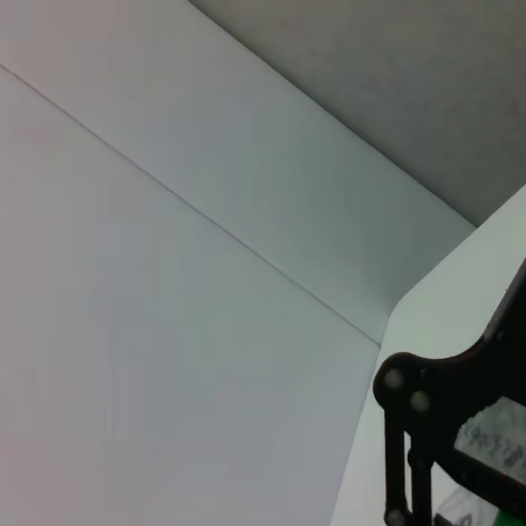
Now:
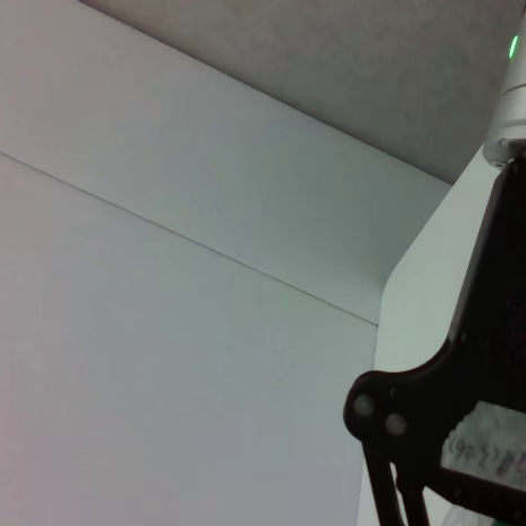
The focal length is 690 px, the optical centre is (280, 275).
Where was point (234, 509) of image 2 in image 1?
[210, 492]
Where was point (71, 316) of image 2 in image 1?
[88, 273]
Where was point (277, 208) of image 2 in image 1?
[304, 212]
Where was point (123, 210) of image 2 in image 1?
[156, 182]
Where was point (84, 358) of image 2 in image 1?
[93, 316]
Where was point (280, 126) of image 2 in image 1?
[320, 134]
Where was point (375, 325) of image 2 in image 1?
[378, 344]
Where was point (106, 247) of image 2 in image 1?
[134, 213]
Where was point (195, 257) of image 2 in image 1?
[217, 242]
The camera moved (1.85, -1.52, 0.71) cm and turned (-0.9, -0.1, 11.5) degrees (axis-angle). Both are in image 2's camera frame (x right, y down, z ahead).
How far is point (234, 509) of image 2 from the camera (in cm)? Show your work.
In image 1: (210, 492)
Lens distortion: small
Corrected for the turn = (210, 492) rotated by (0.9, 0.1, -11.5) degrees = (255, 490)
Parallax in x = 255 - 234 = 21 px
Pixels from centre = 255 - 280 = -25 px
Depth = (focal length * move right - pixels from centre * move ahead) / parallax = (690 * 1.85 - (-25) * 0.71) / 21 = (1276.5 - (-17.75)) / 21 = 1294.25 / 21 = 61.6 cm
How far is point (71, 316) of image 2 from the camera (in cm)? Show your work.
In image 1: (88, 273)
Lens distortion: small
Corrected for the turn = (88, 273) rotated by (0.9, 0.1, -11.5) degrees = (92, 300)
Parallax in x = 92 - 71 = 21 px
Pixels from centre = 92 - 280 = -188 px
Depth = (focal length * move right - pixels from centre * move ahead) / parallax = (690 * 1.85 - (-188) * 0.71) / 21 = (1276.5 - (-133.48)) / 21 = 1409.98 / 21 = 67.1 cm
